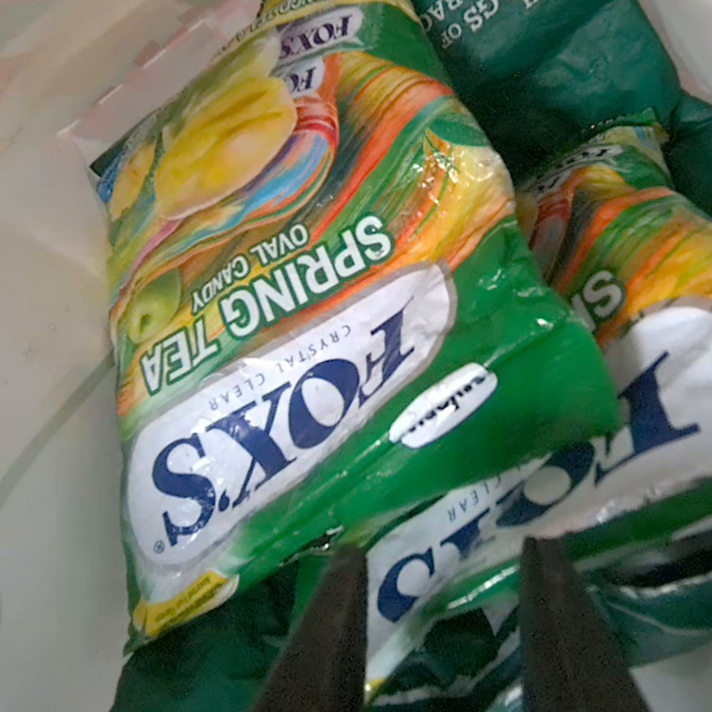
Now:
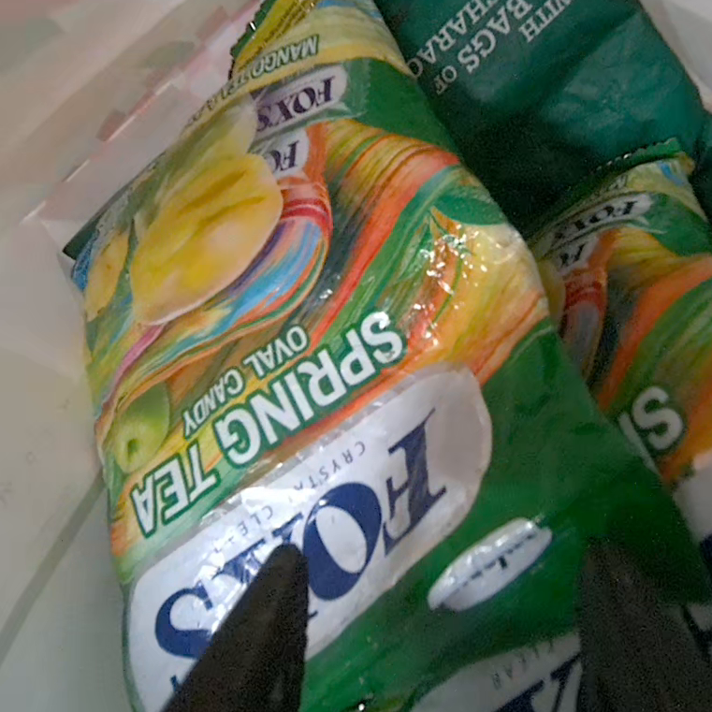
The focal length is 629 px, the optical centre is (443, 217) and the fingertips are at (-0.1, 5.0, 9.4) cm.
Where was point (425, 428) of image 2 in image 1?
[403, 312]
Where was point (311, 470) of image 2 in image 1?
[301, 346]
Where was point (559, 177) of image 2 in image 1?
[547, 137]
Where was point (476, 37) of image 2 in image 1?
[481, 0]
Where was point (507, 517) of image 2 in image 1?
[461, 364]
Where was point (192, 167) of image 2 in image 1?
[218, 87]
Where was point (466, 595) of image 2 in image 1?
[422, 432]
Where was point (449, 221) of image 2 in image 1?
[440, 141]
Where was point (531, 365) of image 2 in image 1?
[494, 249]
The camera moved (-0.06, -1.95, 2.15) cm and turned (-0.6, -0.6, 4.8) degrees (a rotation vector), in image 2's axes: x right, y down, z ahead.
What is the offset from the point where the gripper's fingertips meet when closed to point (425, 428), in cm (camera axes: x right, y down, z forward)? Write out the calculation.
Match in image 1: (403, 312)
Lens distortion: small
Corrected for the turn = (403, 312) rotated by (0.6, 0.6, -4.8) degrees = (417, 308)
Disparity in y = 308 - 428 = -120 px
Pixels from centre = 308 - 217 = 91 px
Depth = (focal length · move down - pixels from centre · move ahead) / disparity = (629 · (-1.95) - 91 · 2.15) / (-120) = (-1226.55 - 195.65) / (-120) = -1422.2 / (-120) = 11.9 cm
Right of the camera ≈ -0.3 cm
Down from the camera ≈ 3.7 cm
From the fingertips = (right, down, depth) - fingertips = (-0.3, 3.7, 11.9) - (-0.1, 5.0, 9.4) = (-0.2, -1.3, 2.5) cm
Between the fingers? no
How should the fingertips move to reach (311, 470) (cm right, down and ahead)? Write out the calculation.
Match in image 1: (301, 346)
Lens distortion: small
Corrected for the turn = (301, 346) rotated by (0.6, 0.6, -4.8) degrees = (319, 350)
Disparity in y = 350 - 470 = -120 px
Pixels from centre = 350 - 217 = 133 px
Depth = (focal length · move down - pixels from centre · move ahead) / disparity = (629 · (-1.95) - 133 · 2.15) / (-120) = (-1226.55 - 285.95) / (-120) = -1512.5 / (-120) = 12.6 cm
Right of the camera ≈ -2.6 cm
Down from the camera ≈ 4.7 cm
From the fingertips = (right, down, depth) - fingertips = (-2.6, 4.7, 12.6) - (-0.1, 5.0, 9.4) = (-2.5, -0.3, 3.2) cm
Between the fingers? no
